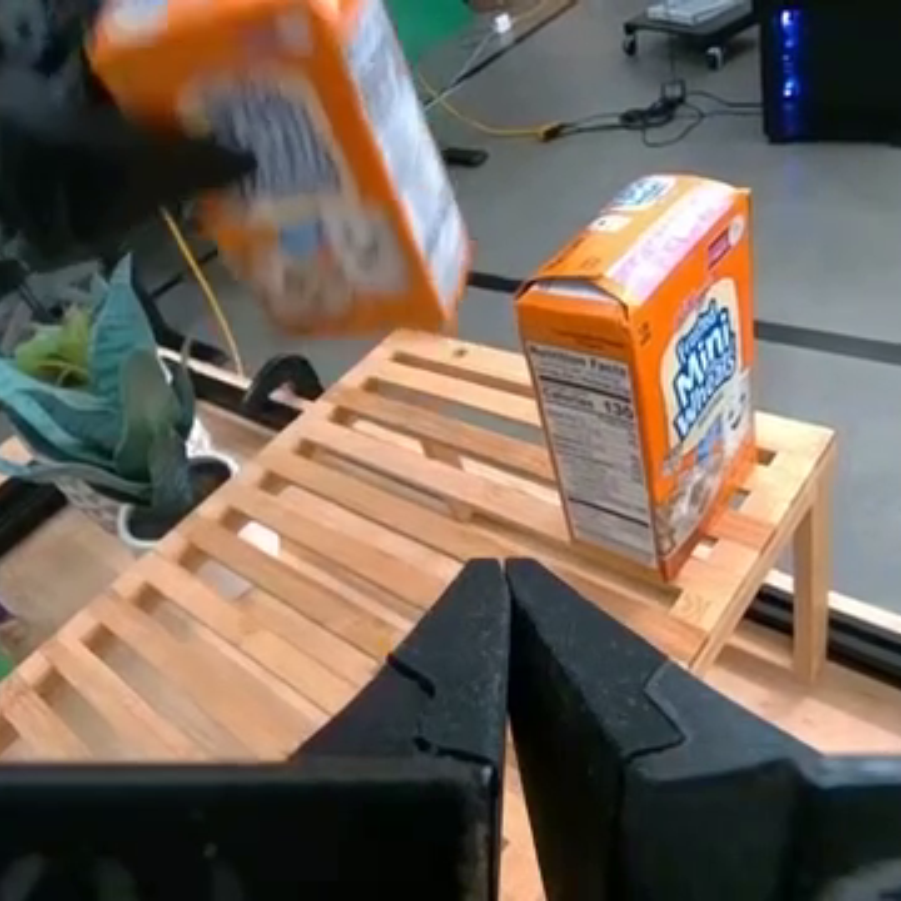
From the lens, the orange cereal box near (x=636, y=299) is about 0.22 metres away.
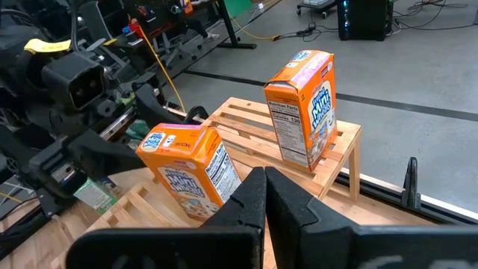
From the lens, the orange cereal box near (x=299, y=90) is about 0.22 metres away.
